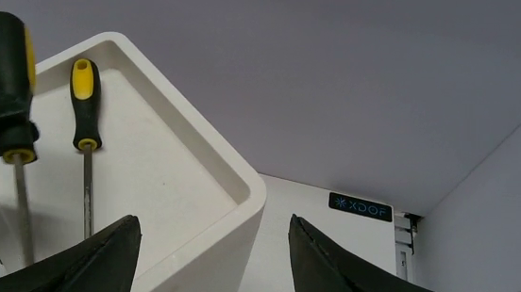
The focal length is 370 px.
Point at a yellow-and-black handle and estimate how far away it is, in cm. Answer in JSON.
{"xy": [85, 84], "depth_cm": 36.3}
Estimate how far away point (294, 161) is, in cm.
61.7
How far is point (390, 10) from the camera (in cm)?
38.8
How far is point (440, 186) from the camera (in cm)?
57.9
